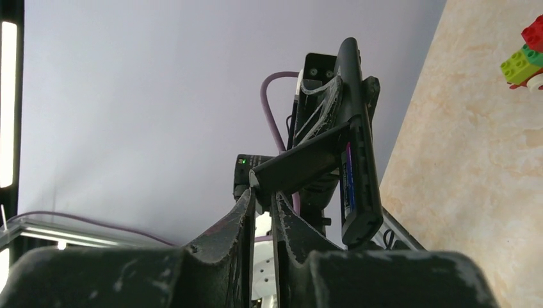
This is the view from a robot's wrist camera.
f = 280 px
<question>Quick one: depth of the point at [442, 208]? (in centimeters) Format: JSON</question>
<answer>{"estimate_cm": 50.2}</answer>
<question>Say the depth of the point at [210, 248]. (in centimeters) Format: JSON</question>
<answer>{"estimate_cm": 7.4}</answer>
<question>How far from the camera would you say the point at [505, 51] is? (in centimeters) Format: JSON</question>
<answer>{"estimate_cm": 44.2}</answer>
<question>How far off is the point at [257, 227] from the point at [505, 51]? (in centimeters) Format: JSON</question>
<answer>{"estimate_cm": 48.4}</answer>
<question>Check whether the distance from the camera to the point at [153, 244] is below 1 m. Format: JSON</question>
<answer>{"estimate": true}</answer>
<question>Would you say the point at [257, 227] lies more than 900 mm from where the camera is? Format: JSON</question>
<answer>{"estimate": false}</answer>
